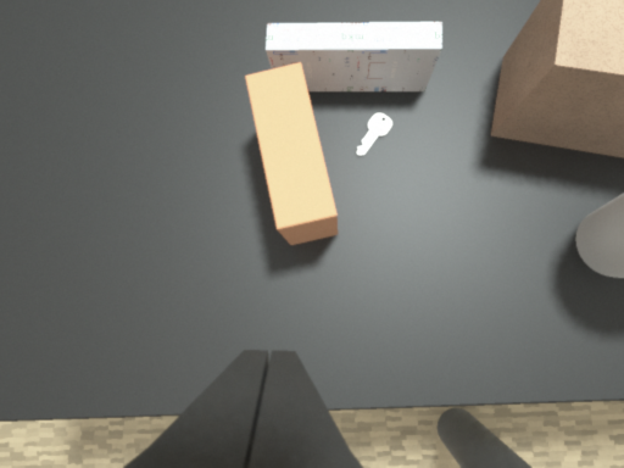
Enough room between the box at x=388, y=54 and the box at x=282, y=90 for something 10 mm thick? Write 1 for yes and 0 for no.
1
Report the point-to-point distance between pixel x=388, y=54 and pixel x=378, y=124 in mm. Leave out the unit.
61
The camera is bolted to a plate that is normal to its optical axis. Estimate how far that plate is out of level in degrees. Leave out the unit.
10
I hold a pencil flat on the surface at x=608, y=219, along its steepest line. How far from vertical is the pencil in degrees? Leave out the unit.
8
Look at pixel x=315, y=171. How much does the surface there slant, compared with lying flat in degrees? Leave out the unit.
0
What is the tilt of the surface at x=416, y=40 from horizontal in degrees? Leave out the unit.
1
